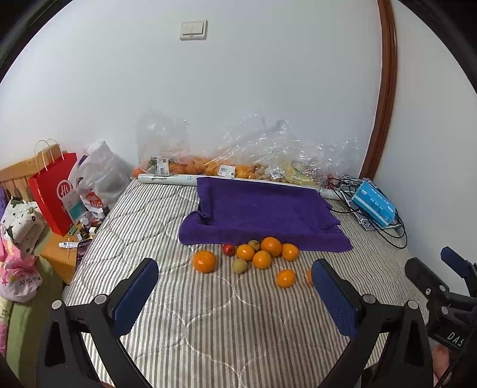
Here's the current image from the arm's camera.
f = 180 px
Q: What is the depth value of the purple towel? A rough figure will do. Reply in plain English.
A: It's about 46 cm away.
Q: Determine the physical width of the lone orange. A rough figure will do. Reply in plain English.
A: It measures about 4 cm.
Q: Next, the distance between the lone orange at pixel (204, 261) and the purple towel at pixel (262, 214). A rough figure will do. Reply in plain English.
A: 21 cm or so.
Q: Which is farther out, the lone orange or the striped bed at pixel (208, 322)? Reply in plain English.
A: The lone orange is deeper.
